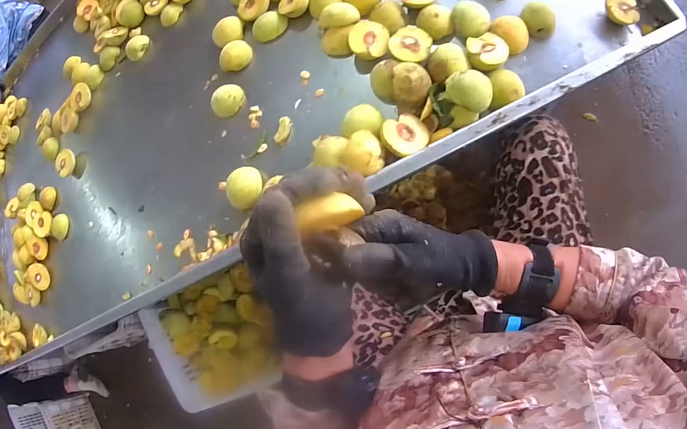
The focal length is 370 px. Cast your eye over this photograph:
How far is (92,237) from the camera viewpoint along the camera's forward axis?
24.95 inches

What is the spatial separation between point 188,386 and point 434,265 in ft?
2.356

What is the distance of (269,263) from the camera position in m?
0.262

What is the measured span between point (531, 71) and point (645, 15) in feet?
1.057

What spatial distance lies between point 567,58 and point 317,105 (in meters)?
0.397

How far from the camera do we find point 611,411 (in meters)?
0.129

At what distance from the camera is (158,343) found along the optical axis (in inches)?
28.99

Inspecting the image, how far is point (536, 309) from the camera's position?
0.958ft

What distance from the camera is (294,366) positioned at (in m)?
0.298

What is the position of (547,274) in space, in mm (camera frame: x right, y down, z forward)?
(174, 55, 276)

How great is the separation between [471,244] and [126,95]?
2.459 feet

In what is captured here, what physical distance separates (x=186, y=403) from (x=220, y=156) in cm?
55.7

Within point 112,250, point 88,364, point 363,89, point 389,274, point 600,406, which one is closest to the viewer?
point 600,406

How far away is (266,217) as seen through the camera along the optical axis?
0.246 meters

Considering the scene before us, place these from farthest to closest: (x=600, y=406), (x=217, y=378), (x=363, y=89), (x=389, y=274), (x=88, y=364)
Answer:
(x=88, y=364), (x=217, y=378), (x=363, y=89), (x=389, y=274), (x=600, y=406)

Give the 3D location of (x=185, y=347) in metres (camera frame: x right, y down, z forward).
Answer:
(-0.377, 0.322, 0.769)

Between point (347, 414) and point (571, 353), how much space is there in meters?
0.189

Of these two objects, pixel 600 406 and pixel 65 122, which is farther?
pixel 65 122

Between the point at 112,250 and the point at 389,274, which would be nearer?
the point at 389,274

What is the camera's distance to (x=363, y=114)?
1.596 feet

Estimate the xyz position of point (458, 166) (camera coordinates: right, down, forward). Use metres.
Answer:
(0.245, -0.101, 0.744)

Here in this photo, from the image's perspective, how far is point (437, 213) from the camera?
0.717 meters

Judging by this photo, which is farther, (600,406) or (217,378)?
(217,378)
